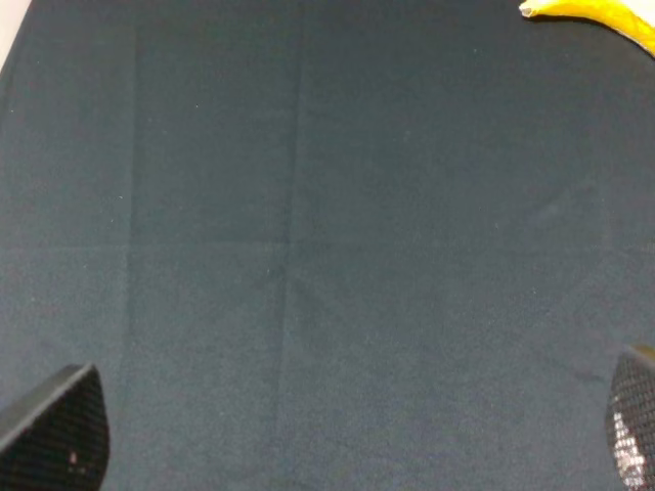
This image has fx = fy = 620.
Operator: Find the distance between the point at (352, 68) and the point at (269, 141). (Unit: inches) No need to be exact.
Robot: ~4 inches
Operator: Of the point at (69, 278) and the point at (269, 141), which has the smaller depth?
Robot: The point at (69, 278) is in front.
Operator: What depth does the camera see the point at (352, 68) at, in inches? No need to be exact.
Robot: 19 inches or so.
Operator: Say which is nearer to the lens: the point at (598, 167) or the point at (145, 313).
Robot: Pretty sure it's the point at (145, 313).
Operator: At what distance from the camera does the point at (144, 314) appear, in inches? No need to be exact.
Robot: That's 15 inches.
